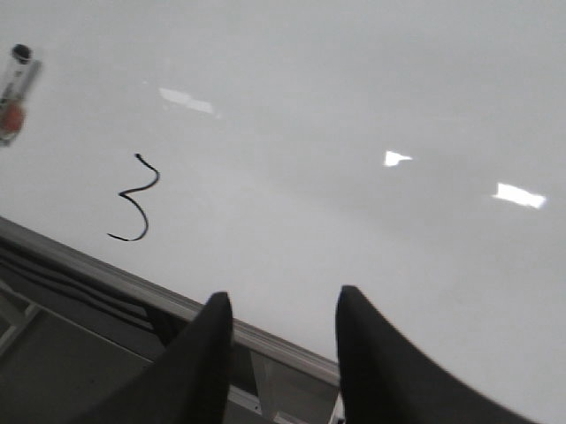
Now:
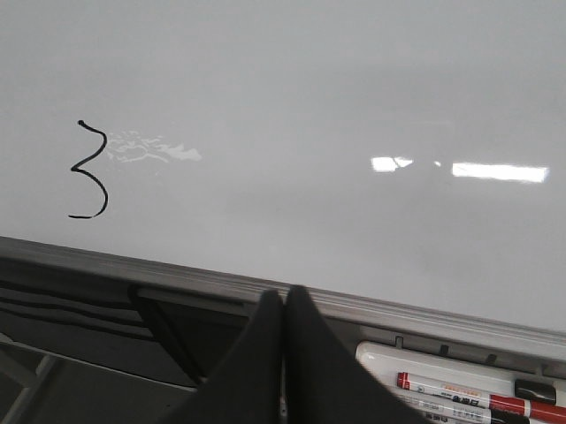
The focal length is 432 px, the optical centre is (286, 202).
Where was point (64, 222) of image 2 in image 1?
[102, 238]
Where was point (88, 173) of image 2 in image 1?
[134, 202]
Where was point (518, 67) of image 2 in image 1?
[548, 229]
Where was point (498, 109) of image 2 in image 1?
[521, 257]
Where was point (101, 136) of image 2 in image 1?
[154, 173]
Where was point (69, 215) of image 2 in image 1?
[108, 234]
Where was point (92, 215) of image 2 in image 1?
[130, 239]
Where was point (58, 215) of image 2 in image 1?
[98, 231]
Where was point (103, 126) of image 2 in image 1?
[157, 164]
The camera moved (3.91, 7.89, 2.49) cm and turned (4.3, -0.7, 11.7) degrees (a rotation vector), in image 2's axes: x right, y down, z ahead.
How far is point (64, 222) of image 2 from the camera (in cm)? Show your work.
Same point in image 1: (102, 238)
Lens distortion: small
Without the rotation = (102, 238) rotated by (-4.3, 0.7, -11.7) degrees = (120, 307)
Disparity in y = 307 - 222 = 85 px
Pixels from centre = 307 - 202 = 105 px
Depth = (focal length * move down - pixels from centre * move ahead) / disparity = (432 * 7.89 - 105 * 2.49) / 85 = (3408.48 - 261.45) / 85 = 3147.03 / 85 = 37.0 cm
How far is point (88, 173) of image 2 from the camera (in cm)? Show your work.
Same point in image 1: (134, 202)
Lens distortion: small
Without the rotation = (134, 202) rotated by (-4.3, 0.7, -11.7) degrees = (146, 265)
Disparity in y = 265 - 173 = 92 px
Pixels from centre = 265 - 202 = 63 px
Depth = (focal length * move down - pixels from centre * move ahead) / disparity = (432 * 7.89 - 63 * 2.49) / 92 = (3408.48 - 156.87) / 92 = 3251.61 / 92 = 35.3 cm
